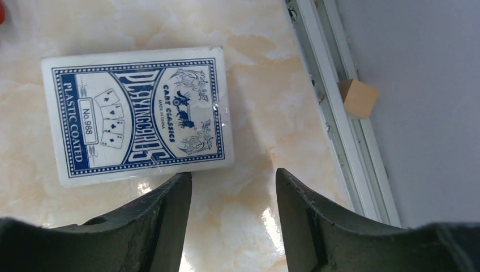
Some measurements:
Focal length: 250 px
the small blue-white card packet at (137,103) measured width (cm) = 8.7
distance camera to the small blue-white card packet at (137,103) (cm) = 12.2
